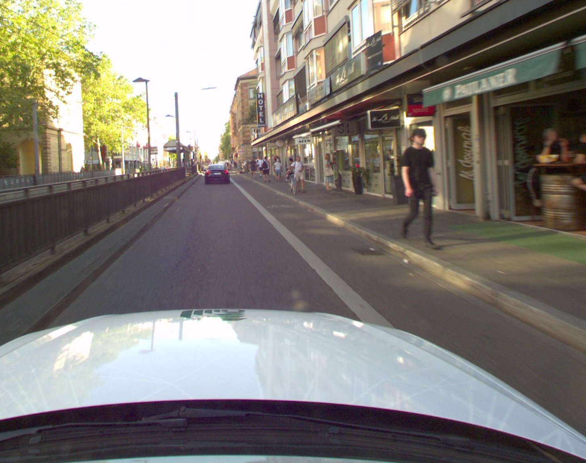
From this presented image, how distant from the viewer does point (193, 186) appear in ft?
81.0

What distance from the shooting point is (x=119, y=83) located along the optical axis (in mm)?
55365

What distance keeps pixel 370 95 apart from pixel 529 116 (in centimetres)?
400

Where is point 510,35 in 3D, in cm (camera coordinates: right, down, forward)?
(317, -290, 630)

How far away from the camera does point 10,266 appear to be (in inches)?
152

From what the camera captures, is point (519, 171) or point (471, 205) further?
point (471, 205)

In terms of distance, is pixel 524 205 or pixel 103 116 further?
pixel 103 116

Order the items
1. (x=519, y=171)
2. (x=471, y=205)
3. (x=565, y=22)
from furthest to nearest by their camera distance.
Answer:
(x=471, y=205), (x=519, y=171), (x=565, y=22)

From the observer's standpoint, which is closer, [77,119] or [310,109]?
[310,109]

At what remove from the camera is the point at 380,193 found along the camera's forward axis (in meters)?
14.2

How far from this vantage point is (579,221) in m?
7.61

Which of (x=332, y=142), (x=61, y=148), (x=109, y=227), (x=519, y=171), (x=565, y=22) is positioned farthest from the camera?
(x=61, y=148)

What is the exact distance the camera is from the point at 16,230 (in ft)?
13.0

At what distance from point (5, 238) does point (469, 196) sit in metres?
10.00

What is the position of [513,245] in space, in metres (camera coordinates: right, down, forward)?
(3.12, 0.13, 6.79)

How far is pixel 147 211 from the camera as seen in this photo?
1094cm

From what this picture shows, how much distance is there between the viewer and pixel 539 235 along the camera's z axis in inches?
288

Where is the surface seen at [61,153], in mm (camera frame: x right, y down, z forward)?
(-27756, -8848, 42202)

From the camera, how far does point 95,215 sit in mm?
6809

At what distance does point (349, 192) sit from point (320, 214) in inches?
169

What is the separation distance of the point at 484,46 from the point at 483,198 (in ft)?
10.2

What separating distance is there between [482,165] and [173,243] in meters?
6.34

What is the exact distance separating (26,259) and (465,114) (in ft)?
31.6
